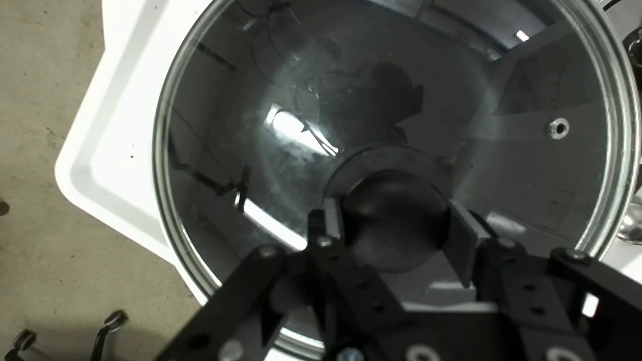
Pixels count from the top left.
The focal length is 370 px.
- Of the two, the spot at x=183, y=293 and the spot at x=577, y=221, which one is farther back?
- The spot at x=183, y=293.
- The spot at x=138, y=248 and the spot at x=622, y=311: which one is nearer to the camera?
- The spot at x=622, y=311.
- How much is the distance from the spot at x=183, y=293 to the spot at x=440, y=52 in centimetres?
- 132.3 centimetres.
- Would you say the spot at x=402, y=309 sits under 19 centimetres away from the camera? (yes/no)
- Yes.
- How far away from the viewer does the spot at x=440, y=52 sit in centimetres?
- 19.8 centimetres.
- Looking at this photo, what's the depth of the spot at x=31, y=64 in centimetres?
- 109.9 centimetres.
